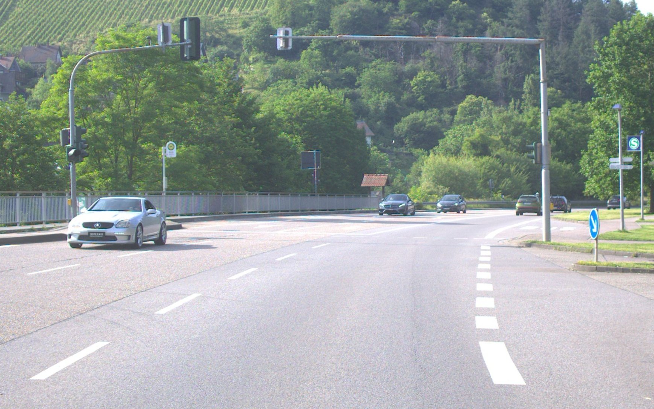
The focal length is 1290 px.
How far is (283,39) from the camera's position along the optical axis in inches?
1503

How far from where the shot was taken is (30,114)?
58.0 metres

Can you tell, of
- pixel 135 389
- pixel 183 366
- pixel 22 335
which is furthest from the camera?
pixel 22 335

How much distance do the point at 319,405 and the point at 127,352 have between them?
327 centimetres

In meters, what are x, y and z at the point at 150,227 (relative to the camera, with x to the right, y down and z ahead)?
(-4.38, 0.57, 32.08)

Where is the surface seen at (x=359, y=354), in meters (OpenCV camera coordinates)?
(0.31, 1.42, 12.34)

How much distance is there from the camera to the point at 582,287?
22.0 metres

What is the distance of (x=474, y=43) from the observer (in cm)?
3798

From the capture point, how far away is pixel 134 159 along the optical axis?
72141 mm

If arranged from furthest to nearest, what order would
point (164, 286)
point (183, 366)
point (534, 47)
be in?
1. point (534, 47)
2. point (164, 286)
3. point (183, 366)

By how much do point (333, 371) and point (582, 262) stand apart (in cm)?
1997

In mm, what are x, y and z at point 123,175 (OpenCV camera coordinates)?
(-10335, -1442, 65798)

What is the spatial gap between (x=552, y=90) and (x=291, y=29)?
7.89 metres

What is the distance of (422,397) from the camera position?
31.9 feet

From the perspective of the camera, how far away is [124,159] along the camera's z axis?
67002mm

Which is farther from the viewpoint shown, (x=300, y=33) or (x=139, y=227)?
(x=300, y=33)

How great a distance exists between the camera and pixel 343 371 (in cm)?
1111

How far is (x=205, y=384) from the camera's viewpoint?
402 inches

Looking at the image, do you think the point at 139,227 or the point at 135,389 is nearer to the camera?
the point at 135,389

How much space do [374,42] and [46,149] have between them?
24.7 metres

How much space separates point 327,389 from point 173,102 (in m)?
60.8

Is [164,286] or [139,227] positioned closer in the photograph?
[164,286]

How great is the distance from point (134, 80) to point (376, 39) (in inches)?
1192
